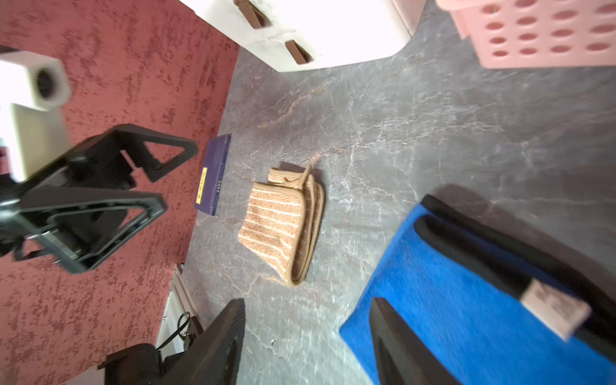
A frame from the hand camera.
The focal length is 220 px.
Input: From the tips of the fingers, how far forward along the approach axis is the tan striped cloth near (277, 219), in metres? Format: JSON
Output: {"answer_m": 0.198}
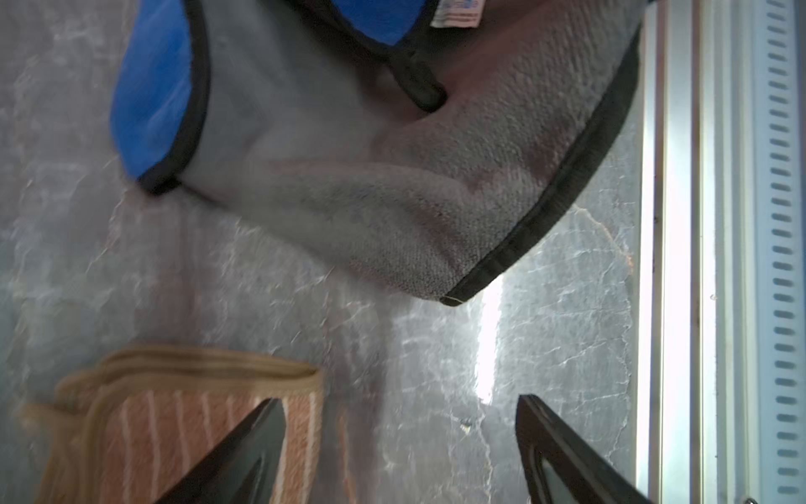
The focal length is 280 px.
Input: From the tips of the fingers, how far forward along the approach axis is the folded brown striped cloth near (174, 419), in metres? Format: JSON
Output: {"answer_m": 0.028}
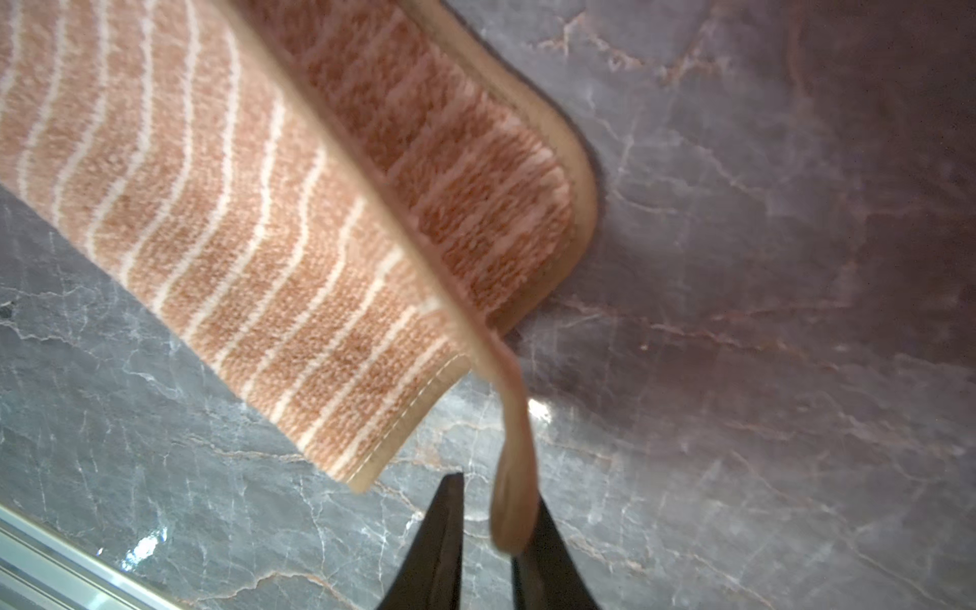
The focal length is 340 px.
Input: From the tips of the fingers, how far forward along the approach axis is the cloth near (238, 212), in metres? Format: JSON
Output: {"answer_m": 0.045}
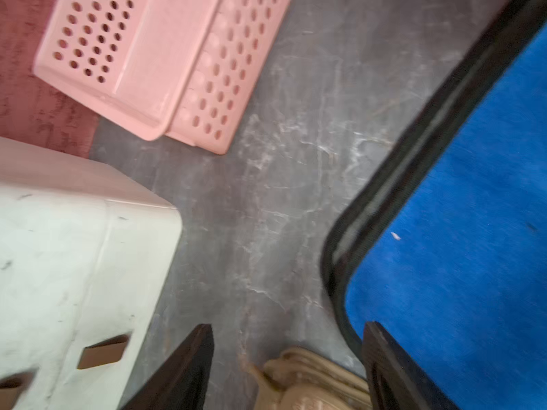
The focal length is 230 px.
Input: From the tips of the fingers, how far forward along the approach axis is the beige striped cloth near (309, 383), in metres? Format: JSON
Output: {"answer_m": 0.033}
